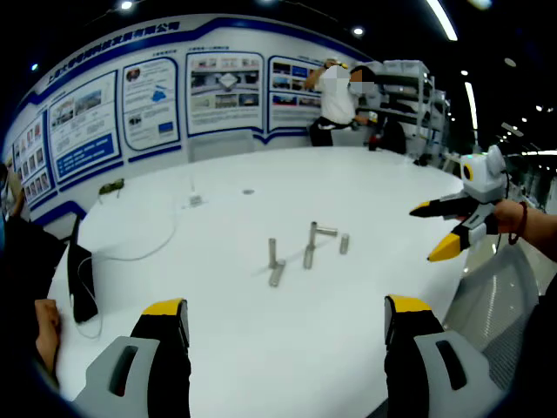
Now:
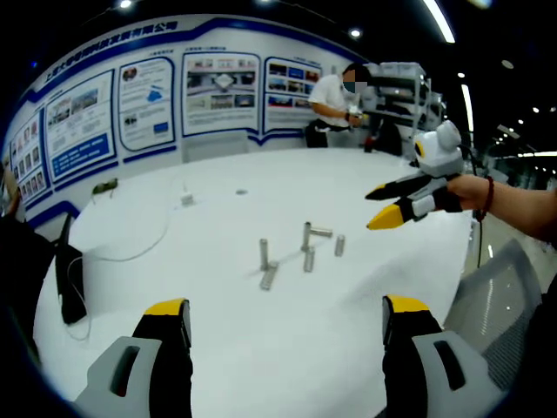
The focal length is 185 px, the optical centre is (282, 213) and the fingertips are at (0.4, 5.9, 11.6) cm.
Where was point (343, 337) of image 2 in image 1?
[347, 333]
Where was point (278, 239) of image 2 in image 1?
[284, 237]
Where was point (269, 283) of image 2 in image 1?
[277, 280]
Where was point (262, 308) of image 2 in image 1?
[268, 306]
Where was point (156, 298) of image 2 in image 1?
[157, 297]
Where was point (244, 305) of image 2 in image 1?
[252, 301]
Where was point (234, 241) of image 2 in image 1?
[242, 240]
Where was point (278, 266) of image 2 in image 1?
[286, 264]
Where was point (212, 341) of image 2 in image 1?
[217, 338]
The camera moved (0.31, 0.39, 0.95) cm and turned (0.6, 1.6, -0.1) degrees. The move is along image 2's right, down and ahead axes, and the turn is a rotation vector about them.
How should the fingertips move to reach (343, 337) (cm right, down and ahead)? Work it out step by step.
Match in image 1: (347, 333)
Lens distortion: too large to triangulate
Estimated depth ≈ 18.8 cm
Right of the camera ≈ 7.7 cm
Down from the camera ≈ 15.8 cm
Offset = (right, down, depth) - fingertips = (7.7, 15.8, 18.8) - (0.4, 5.9, 11.6) = (7.3, 9.9, 7.2) cm
Between the fingers? no
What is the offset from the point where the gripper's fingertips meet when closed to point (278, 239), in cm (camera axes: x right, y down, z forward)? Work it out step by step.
Match in image 1: (284, 237)
Lens distortion: small
Without the rotation = (284, 237) rotated by (-0.6, -1.6, 0.1) degrees = (279, 239)
Parallax in x = 279 - 278 = 1 px, too small to triangulate
Estimated depth ≈ 37.1 cm
Right of the camera = (x - centre x) · depth / focal length = (278 - 282) · 37.1 / 185 = -0.8 cm
Down from the camera = (y - centre y) · depth / focal length = (239 - 213) · 37.1 / 185 = 5.2 cm
Offset = (right, down, depth) - fingertips = (-0.8, 5.2, 37.1) - (0.4, 5.9, 11.6) = (-1.2, -0.7, 25.5) cm
Between the fingers? no
